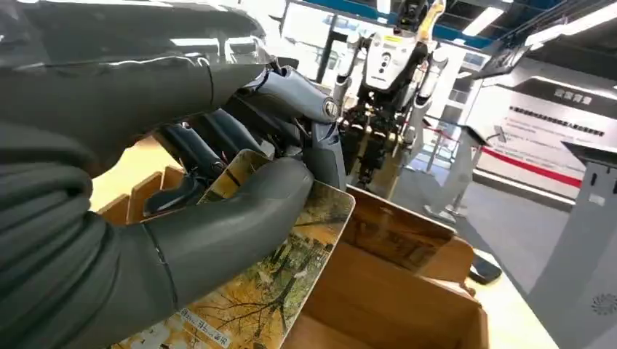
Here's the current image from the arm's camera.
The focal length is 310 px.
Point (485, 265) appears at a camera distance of 487 millimetres.
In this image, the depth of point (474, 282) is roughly 446 millimetres.
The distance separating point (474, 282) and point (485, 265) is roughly 57 millimetres.
